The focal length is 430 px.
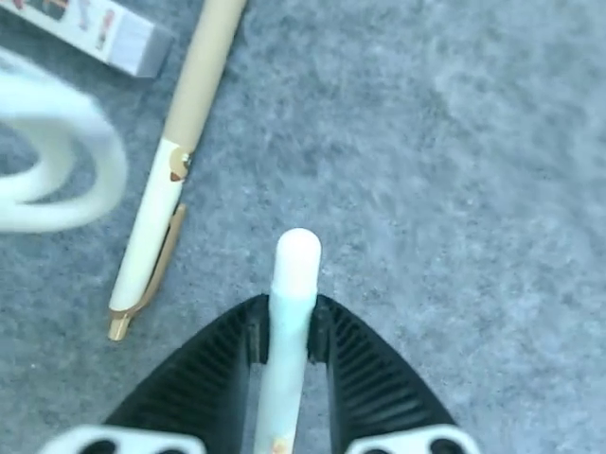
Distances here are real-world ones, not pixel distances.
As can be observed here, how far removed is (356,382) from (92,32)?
116mm

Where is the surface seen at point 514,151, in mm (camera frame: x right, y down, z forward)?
(62, -24, 134)

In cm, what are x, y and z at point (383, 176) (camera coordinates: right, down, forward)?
(2.2, -1.7, 13.8)

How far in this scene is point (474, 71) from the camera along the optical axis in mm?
128

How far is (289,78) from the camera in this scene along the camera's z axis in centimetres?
13.2

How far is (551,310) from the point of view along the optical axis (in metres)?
0.15

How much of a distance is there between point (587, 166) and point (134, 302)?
0.15 metres

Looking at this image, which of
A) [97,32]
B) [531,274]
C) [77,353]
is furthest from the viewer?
[77,353]

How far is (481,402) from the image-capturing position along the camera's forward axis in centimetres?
15.9

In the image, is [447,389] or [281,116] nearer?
[281,116]

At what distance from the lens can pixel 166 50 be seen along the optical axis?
13.0cm

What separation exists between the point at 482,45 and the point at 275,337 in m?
0.10

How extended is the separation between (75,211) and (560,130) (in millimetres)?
161

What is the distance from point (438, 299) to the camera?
0.15 m

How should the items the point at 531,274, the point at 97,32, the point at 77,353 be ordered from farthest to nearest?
1. the point at 77,353
2. the point at 531,274
3. the point at 97,32

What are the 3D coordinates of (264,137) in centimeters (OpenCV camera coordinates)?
(-1.6, -2.9, 13.7)

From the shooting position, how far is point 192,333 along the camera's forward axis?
0.16 meters

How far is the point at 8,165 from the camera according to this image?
0.15 meters

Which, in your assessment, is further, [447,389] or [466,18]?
[447,389]

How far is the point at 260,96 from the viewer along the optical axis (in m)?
0.13

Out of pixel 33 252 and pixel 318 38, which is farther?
pixel 33 252

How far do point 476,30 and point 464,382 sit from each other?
11.9cm

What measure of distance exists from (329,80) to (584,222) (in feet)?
0.31
